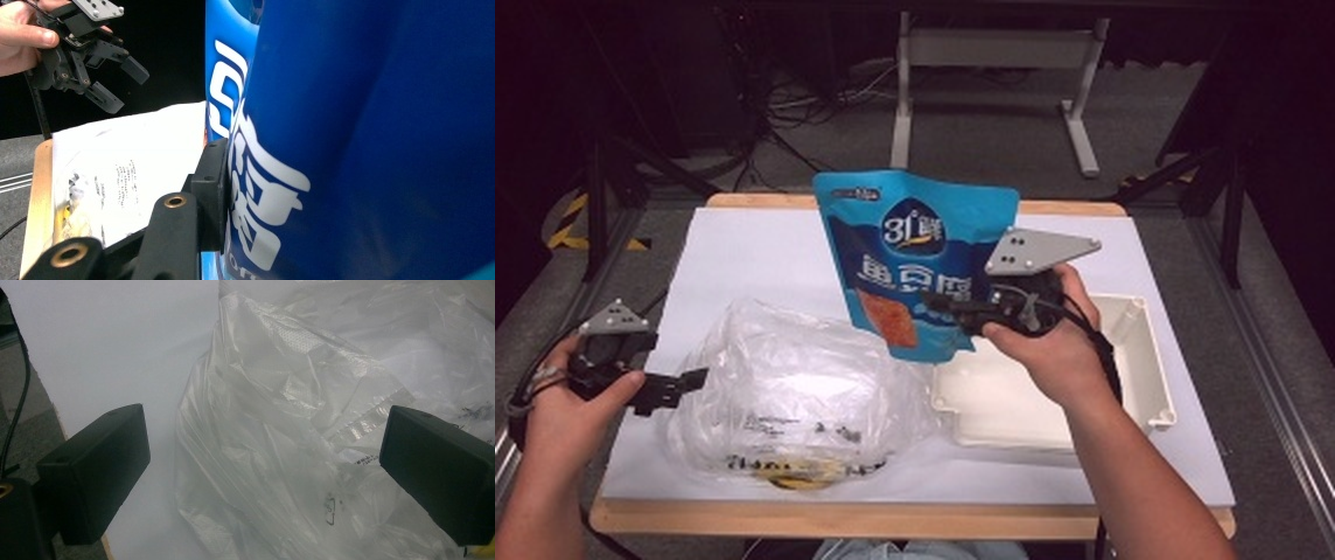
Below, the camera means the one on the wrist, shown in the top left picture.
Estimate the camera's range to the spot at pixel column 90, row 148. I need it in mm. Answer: 381
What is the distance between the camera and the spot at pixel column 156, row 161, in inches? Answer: 15
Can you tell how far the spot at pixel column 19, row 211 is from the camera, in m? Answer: 1.00
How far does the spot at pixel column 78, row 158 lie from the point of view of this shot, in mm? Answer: 356
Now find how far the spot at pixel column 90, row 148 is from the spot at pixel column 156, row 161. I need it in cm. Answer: 10
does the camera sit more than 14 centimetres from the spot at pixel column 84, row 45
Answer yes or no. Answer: Yes.
